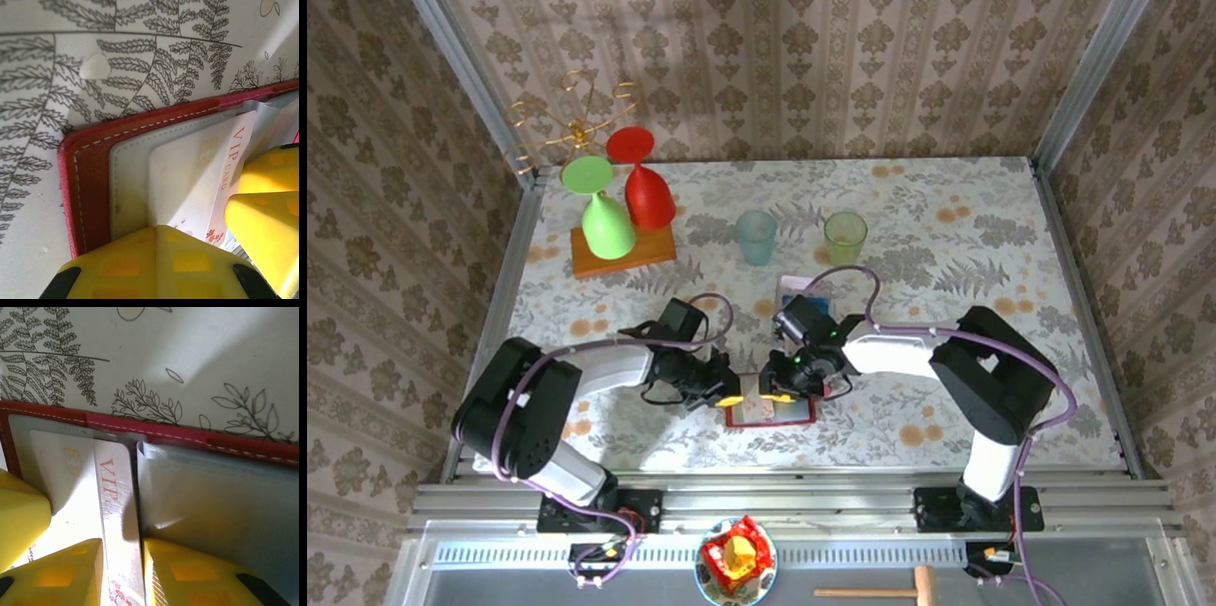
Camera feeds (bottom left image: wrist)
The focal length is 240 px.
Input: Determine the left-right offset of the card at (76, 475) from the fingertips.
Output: Around 1.9 centimeters left.
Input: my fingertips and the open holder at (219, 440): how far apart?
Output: It's 5.6 centimeters.
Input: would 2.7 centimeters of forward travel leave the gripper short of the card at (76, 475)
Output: No.
